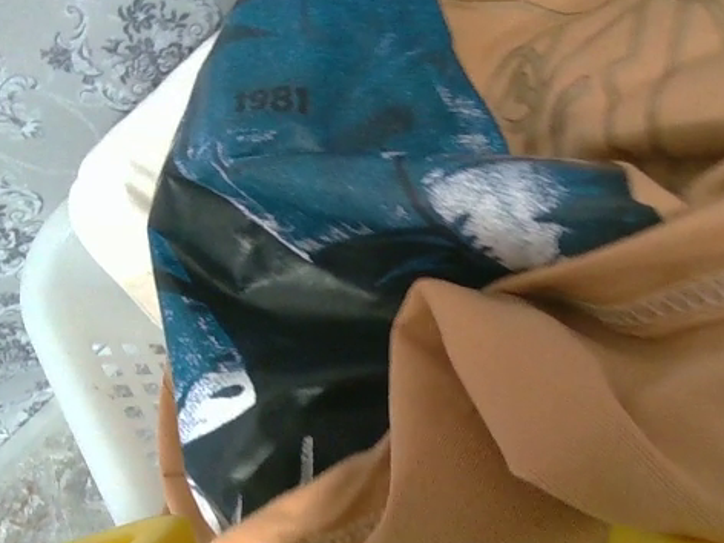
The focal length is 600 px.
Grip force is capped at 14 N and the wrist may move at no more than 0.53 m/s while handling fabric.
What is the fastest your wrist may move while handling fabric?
0.53 m/s
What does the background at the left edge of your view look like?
It is a light grey surface with a darker floral pattern.
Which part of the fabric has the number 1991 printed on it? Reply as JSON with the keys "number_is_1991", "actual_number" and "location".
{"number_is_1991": false, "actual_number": "1981", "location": "on the blue part of the print, near the top"}
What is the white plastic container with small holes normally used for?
Holding laundry or other household items
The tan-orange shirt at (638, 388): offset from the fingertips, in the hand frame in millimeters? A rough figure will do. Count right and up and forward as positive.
(34, 25, 3)
